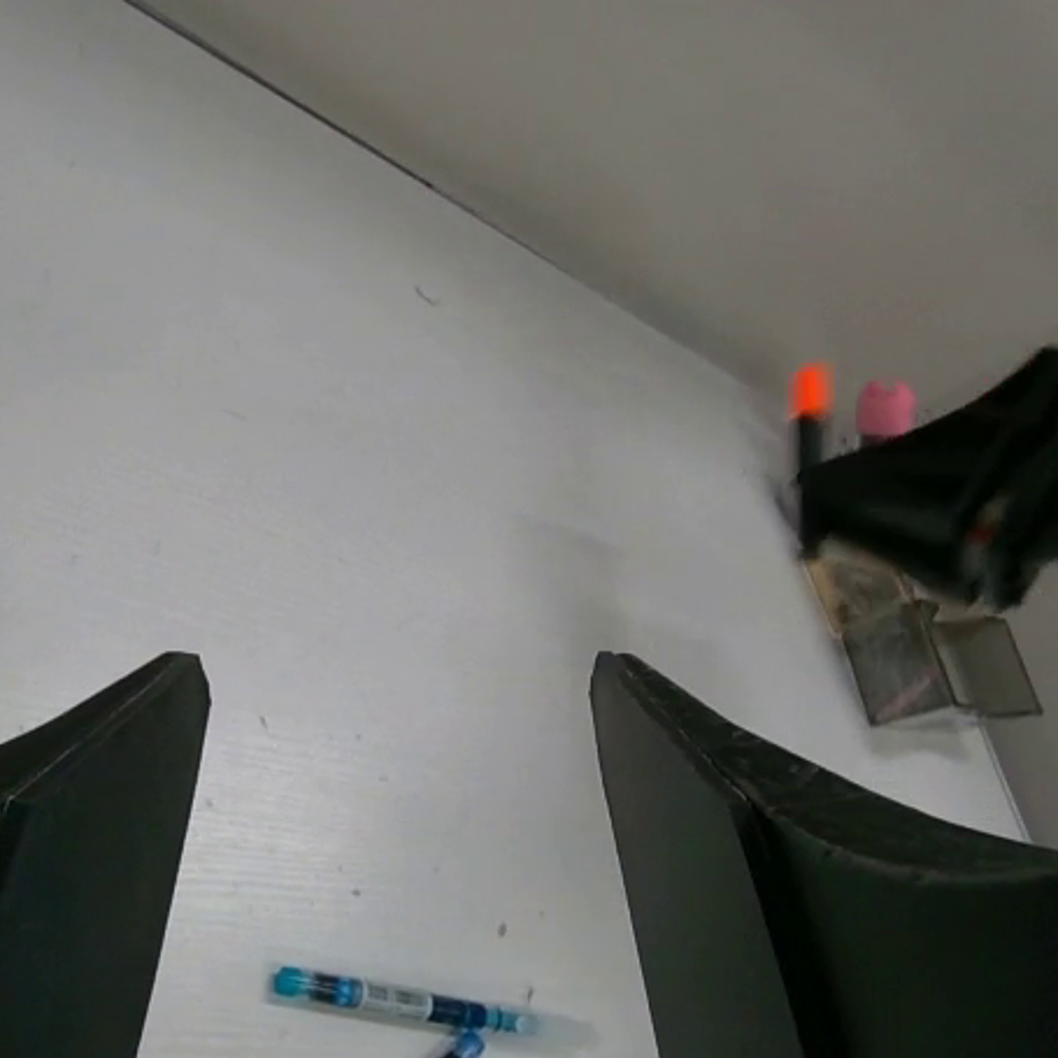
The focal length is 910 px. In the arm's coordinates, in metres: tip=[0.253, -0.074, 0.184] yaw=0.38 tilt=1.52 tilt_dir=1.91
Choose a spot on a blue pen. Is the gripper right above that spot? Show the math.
Blue pen: at (356, 994)
Spot straight below the gripper: (58, 911)
Gap right in the image ≈ 0.105 m
Gap up in the image ≈ -0.012 m
Image right, in the arm's axes = (cos(yaw), sin(yaw)) = (cos(0.38), sin(0.38)) = (0.929, 0.371)
Image up, in the arm's axes = (-sin(yaw), cos(yaw)) = (-0.371, 0.929)
Move = gap right × image right + gap up × image up = 0.105 × (0.929, 0.371) + (-0.012) × (-0.371, 0.929) = (0.102, 0.028) m
New position = tip + move = (0.253, -0.074) + (0.102, 0.028) = (0.355, -0.046) m
Length of the move = √(0.102² + 0.028²) = 0.106 m
Lined up (within 0.02 m)? 0.106 ≥ 0.02, so no
